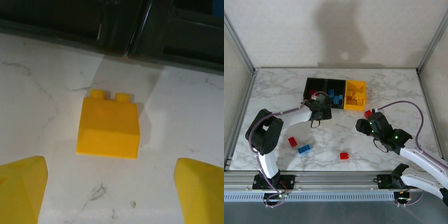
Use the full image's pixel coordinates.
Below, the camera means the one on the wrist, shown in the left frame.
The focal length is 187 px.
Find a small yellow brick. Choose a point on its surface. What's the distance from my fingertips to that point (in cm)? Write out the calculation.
Where the fingertips would meet: at (111, 166), depth ~ 9.5 cm
Small yellow brick: at (108, 126), depth ~ 9.5 cm
Ahead = object depth - fingertip depth = 9.5 - 9.5 = 0.0 cm
Right of the fingertips ~ -0.1 cm
Down from the fingertips ~ -2.1 cm
Distance = sqrt(ahead**2 + right**2 + down**2) = sqrt(0.0**2 + (-0.1)**2 + (-2.1)**2) = 2.1 cm
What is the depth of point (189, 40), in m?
0.088
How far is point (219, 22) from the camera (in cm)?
8.2
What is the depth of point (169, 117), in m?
0.129
